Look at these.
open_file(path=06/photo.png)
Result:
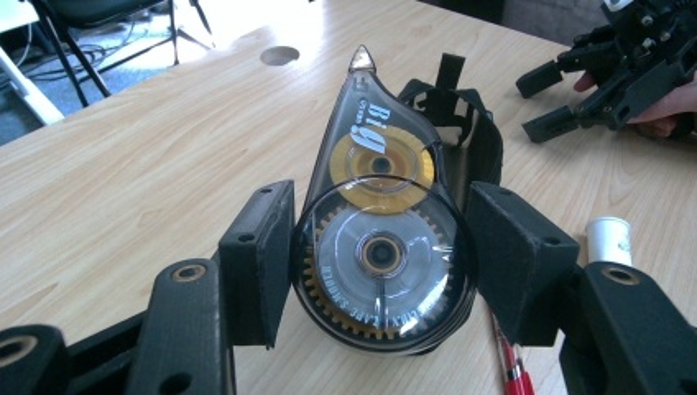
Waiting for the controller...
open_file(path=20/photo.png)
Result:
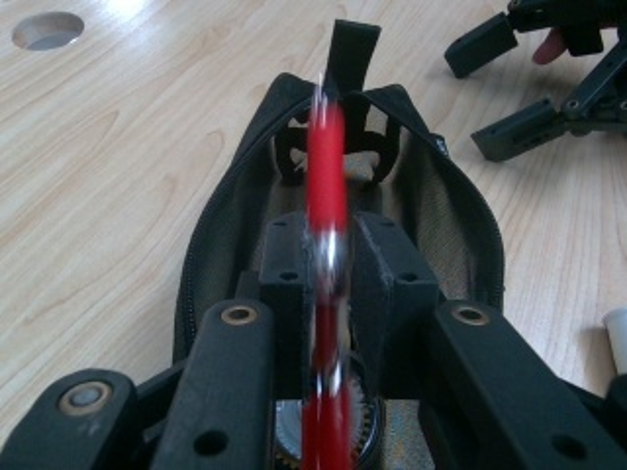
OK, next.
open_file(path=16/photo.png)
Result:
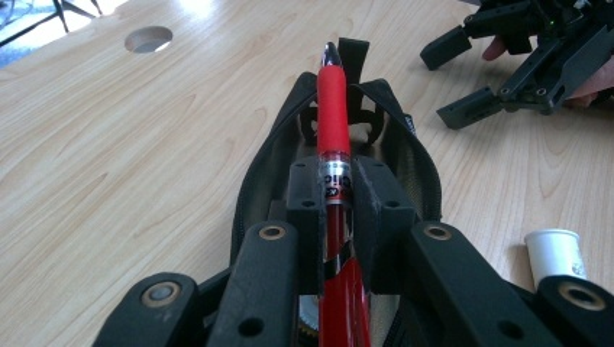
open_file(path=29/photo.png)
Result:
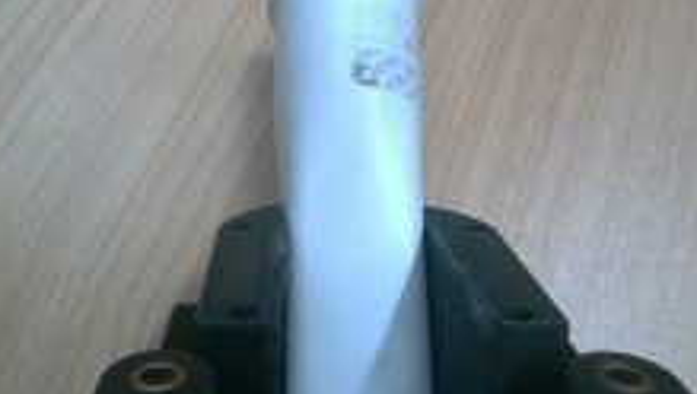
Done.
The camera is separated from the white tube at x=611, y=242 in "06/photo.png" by 235 millimeters.
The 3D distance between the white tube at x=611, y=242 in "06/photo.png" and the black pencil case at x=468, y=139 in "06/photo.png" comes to 130 millimeters.
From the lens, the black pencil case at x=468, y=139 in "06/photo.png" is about 309 millimeters away.
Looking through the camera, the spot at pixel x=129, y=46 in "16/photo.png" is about 324 millimeters away.
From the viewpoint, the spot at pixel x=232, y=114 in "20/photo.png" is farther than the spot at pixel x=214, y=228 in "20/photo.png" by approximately 152 millimeters.
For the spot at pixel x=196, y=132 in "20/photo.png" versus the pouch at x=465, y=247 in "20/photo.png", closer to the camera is the pouch at x=465, y=247 in "20/photo.png".
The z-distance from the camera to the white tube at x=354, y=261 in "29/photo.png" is 87 millimeters.
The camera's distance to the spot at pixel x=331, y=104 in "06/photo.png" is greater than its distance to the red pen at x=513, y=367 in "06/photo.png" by 175 millimeters.
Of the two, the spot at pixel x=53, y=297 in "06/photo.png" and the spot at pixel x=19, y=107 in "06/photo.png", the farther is the spot at pixel x=19, y=107 in "06/photo.png".
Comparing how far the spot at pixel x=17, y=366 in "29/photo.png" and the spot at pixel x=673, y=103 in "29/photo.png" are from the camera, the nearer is the spot at pixel x=17, y=366 in "29/photo.png".
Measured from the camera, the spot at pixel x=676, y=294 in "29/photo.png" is 121 millimeters away.
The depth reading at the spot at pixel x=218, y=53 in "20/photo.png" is 286 millimeters.
